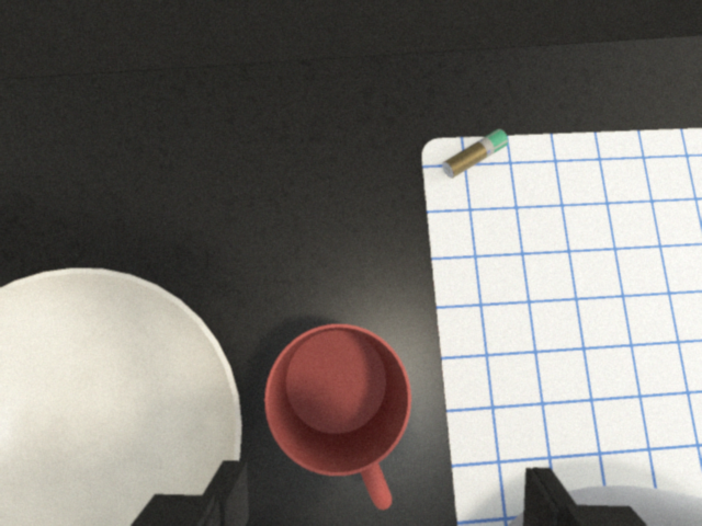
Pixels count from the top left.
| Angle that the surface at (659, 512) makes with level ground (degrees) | 86 |
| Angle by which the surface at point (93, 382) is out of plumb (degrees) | 90 |
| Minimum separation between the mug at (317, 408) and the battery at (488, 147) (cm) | 13.3 |
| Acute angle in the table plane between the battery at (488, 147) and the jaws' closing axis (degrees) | 33 |
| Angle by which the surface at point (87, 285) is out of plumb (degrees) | 27 |
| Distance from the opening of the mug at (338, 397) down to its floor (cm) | 8.1 |
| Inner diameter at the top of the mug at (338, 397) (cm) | 7.0 |
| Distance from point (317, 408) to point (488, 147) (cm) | 22.2 |
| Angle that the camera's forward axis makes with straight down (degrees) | 10 |
